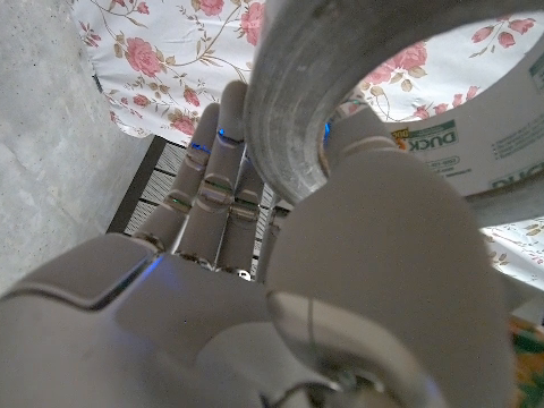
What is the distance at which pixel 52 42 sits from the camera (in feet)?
1.966

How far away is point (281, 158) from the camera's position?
0.098 m

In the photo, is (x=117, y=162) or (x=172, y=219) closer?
(x=172, y=219)

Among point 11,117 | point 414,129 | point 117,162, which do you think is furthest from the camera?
point 117,162

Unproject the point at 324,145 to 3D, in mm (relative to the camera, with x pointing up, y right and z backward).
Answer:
(20, 19, -95)

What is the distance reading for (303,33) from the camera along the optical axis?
0.062 meters

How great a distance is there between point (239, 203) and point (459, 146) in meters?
0.108

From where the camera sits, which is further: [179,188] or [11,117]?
[11,117]

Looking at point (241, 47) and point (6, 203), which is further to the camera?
point (6, 203)

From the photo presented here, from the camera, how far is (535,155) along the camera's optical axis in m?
0.106

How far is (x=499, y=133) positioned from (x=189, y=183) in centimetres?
14.0

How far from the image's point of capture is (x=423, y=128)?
0.489ft

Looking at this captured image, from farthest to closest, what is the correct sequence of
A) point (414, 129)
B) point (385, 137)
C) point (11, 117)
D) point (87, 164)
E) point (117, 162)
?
point (117, 162) > point (87, 164) > point (11, 117) > point (414, 129) > point (385, 137)

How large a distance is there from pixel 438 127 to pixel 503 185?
0.044 metres

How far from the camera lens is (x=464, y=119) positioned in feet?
0.449

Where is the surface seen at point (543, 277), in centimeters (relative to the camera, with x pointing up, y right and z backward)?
(-19.5, 76.4, -80.0)

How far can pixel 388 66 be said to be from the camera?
0.443 meters

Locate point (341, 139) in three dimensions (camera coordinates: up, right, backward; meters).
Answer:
(0.020, 0.024, -0.092)

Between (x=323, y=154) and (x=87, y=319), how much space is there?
0.279 feet

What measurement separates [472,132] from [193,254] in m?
0.139

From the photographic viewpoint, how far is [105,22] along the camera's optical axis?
482 millimetres

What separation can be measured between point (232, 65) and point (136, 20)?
0.198m

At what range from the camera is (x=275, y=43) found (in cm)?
6.5
